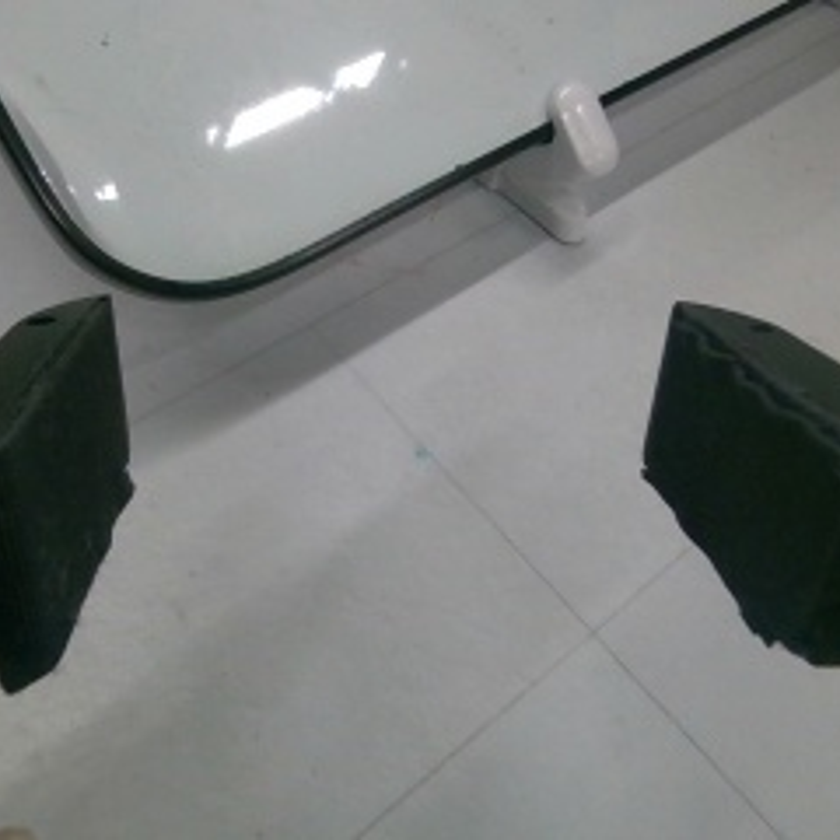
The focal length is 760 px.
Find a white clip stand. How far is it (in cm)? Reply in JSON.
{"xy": [540, 180], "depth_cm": 19.0}
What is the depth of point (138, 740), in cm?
13.0
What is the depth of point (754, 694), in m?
0.14
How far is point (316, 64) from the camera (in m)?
0.15
